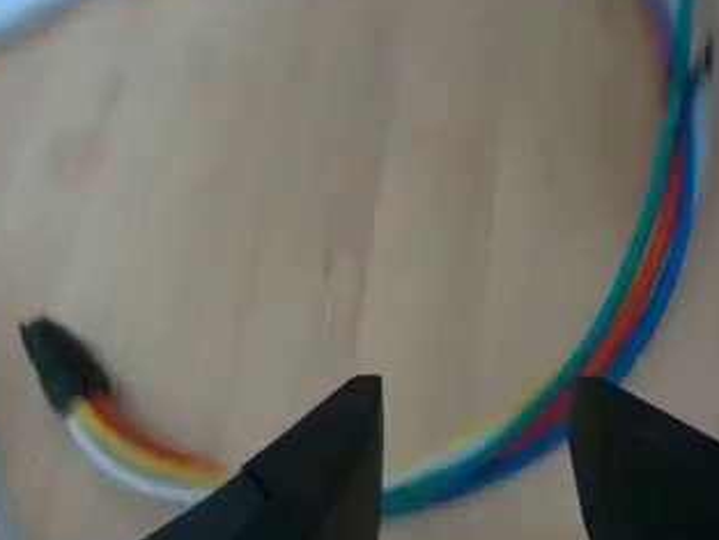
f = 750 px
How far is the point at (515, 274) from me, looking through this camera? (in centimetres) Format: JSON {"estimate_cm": 24.8}
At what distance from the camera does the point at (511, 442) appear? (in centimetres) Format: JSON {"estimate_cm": 22.2}
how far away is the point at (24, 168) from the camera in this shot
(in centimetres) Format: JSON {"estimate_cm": 34.0}
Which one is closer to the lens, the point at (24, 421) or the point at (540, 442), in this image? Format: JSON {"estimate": "point at (540, 442)"}
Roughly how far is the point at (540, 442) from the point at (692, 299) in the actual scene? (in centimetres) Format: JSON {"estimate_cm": 6.6}
